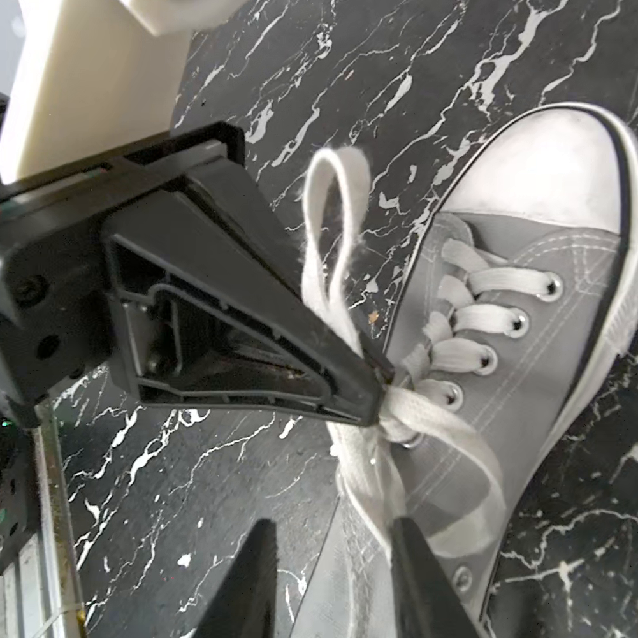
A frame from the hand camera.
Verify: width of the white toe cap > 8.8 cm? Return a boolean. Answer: False
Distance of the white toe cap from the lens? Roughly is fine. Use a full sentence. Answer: From where the picture was taken, the white toe cap is about 16 cm away.
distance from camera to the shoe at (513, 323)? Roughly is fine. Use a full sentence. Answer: The camera sees the shoe at (513, 323) at a depth of 14 cm.
